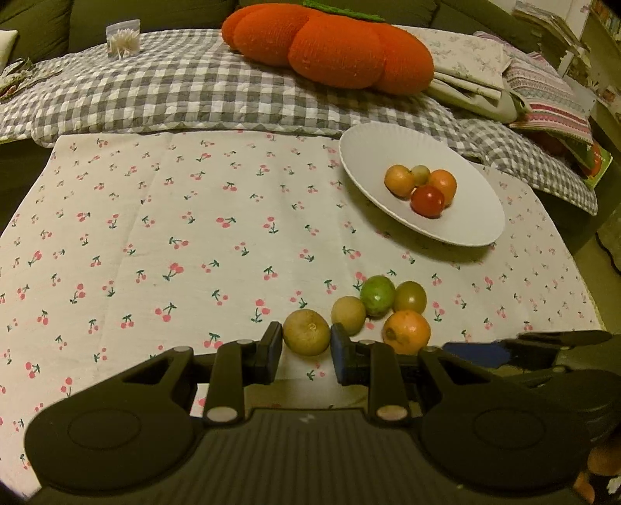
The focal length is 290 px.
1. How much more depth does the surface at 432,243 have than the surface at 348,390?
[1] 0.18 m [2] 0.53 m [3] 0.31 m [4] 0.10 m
4
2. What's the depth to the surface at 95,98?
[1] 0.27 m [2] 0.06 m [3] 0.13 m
1
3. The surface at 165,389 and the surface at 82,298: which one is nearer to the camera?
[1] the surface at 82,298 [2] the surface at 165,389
2
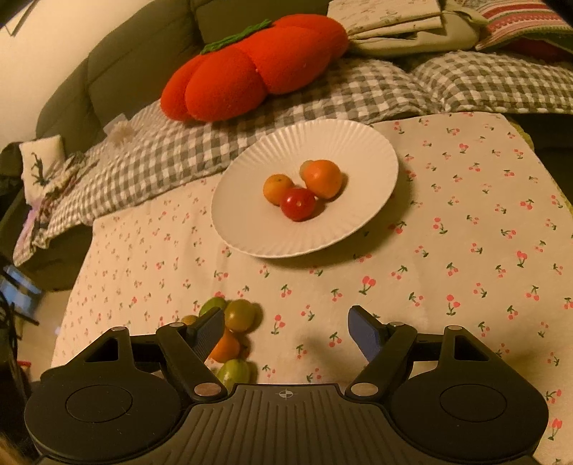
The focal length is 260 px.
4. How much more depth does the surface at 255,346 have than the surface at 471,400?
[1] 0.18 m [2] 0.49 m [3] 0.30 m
1
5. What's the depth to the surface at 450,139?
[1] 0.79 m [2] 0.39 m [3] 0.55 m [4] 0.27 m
4
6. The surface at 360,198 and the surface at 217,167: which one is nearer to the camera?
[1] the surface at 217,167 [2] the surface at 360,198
2
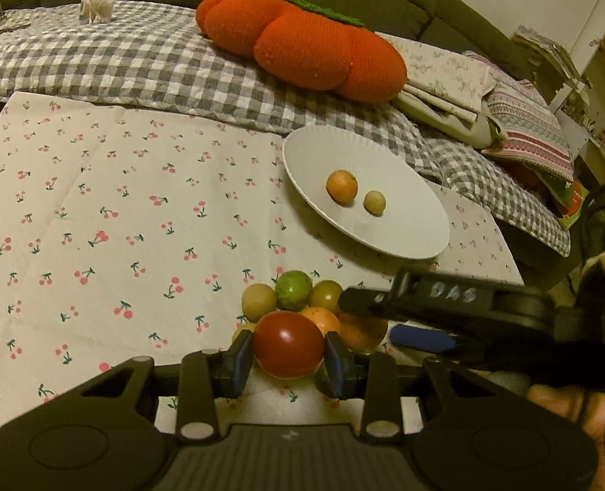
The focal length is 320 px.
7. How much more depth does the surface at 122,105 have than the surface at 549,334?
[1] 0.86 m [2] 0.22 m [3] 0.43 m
2
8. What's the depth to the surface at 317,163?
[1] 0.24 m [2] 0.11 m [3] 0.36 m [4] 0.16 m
3
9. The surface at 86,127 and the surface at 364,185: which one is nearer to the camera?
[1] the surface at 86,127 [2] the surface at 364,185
1
